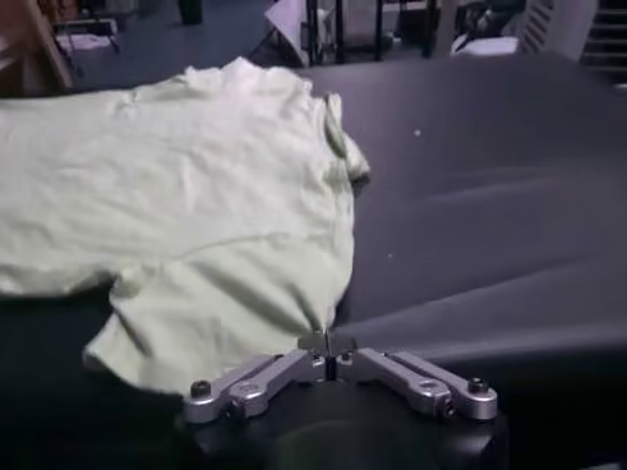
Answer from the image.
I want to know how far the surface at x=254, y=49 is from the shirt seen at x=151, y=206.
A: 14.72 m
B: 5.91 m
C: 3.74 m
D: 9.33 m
C

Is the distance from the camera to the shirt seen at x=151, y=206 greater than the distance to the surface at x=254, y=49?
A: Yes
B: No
B

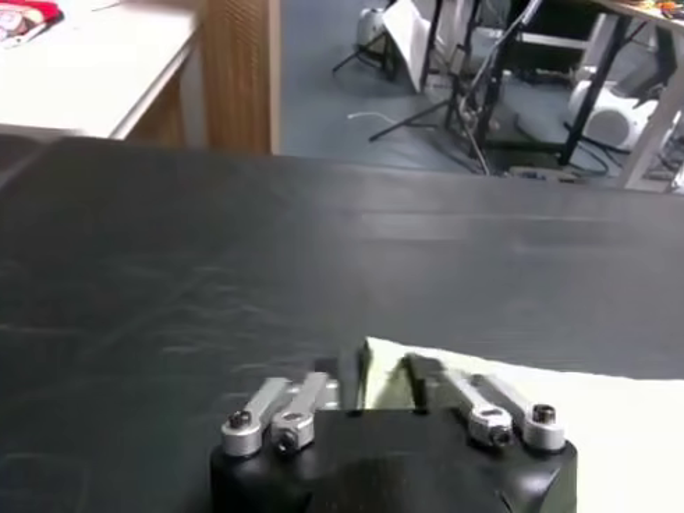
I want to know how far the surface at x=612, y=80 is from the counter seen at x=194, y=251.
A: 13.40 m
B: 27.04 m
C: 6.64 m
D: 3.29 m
D

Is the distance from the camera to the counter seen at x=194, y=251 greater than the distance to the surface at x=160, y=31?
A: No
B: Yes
A

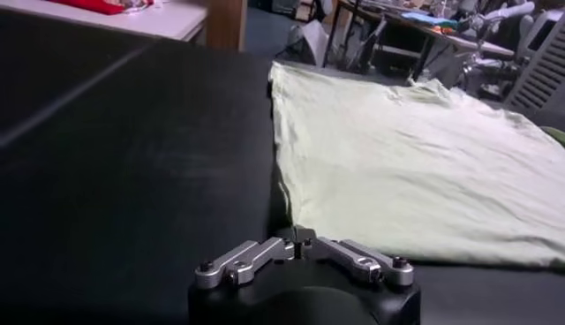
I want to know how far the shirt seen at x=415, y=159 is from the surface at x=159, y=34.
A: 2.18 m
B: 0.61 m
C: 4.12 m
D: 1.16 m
B

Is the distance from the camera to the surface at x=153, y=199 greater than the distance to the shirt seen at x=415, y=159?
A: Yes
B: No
B

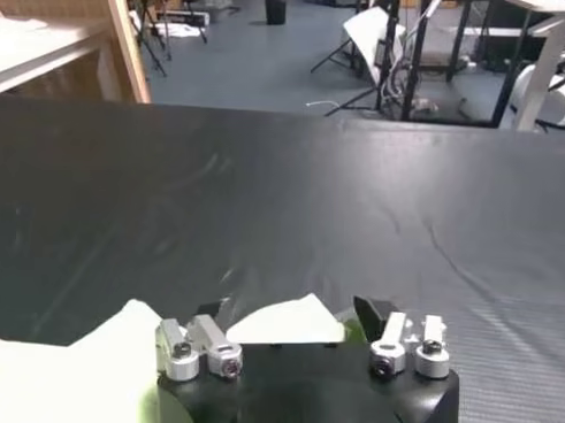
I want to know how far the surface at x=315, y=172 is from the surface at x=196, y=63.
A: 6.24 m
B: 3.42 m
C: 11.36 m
B

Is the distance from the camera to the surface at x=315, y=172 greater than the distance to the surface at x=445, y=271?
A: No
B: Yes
B

